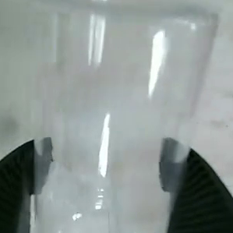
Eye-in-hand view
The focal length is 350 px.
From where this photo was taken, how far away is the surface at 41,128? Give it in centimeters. 18 cm
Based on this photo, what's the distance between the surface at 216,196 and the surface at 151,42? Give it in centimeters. 9 cm
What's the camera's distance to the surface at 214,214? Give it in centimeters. 9 cm
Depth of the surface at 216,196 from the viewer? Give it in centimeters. 10 cm
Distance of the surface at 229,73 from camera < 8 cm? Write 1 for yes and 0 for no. 0
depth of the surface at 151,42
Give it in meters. 0.16 m
